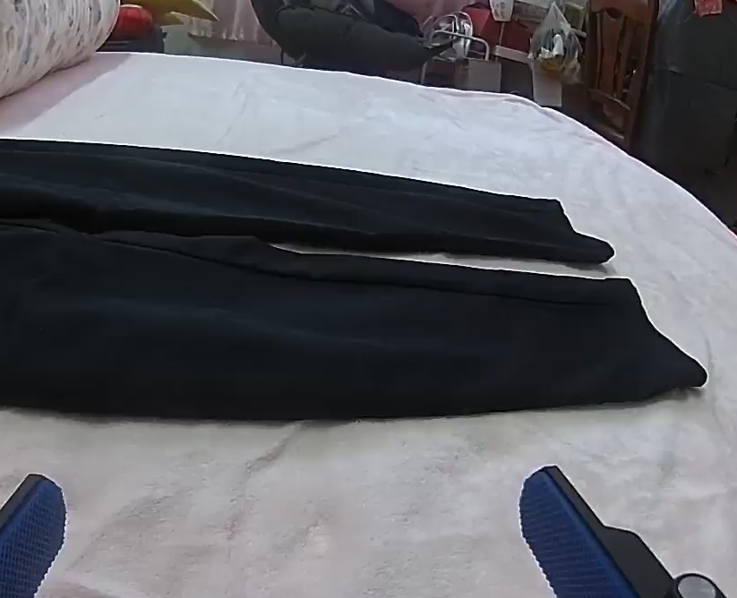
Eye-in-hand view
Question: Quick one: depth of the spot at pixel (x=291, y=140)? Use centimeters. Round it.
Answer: Maybe 69 cm.

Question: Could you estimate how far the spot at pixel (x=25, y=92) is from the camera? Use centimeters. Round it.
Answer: Roughly 72 cm.

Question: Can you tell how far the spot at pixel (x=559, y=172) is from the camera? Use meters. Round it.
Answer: About 0.82 m from the camera.

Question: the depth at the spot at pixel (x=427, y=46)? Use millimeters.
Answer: 1618 mm.

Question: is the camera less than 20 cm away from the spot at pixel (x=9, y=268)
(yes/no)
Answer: no

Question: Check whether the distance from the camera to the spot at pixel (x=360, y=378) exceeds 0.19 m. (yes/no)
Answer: yes

